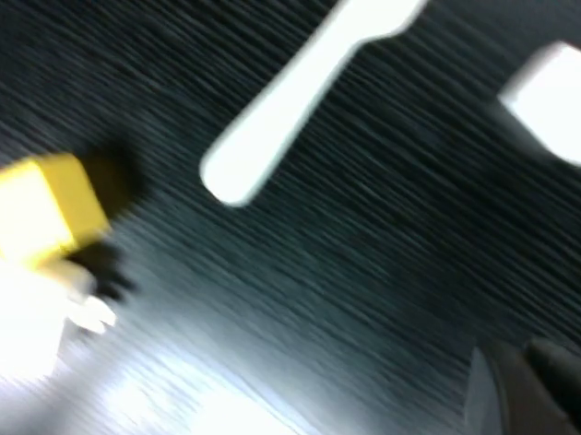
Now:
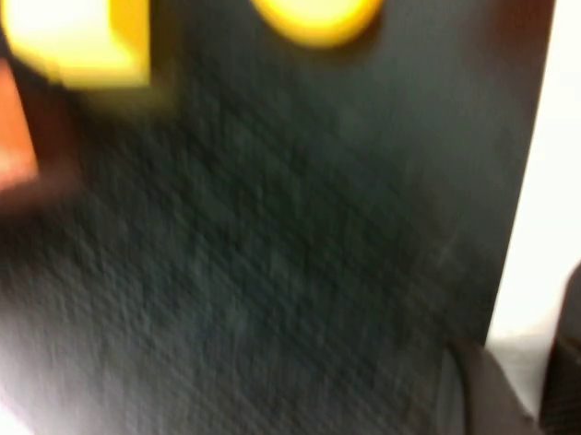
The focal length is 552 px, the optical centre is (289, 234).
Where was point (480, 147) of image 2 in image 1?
out of view
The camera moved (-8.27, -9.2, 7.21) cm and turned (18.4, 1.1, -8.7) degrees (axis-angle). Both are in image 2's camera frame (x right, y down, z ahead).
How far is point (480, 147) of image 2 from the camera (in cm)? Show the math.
Same point in image 1: out of view, so can't triangulate
Estimated depth ≈ 21.6 cm
